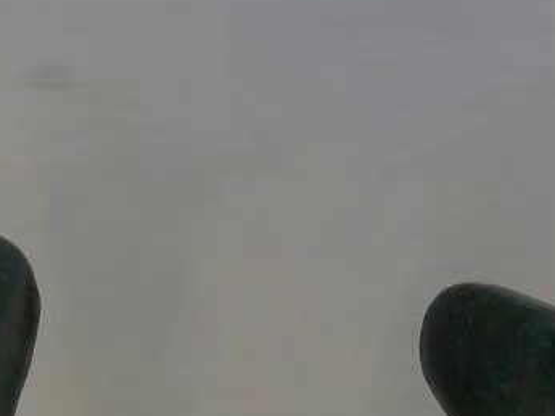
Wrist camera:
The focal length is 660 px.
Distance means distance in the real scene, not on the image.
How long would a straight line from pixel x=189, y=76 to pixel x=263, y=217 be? Approximately 0.114 m.
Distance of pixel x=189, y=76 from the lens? Approximately 0.368 m.
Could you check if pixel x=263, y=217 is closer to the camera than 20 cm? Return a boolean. False
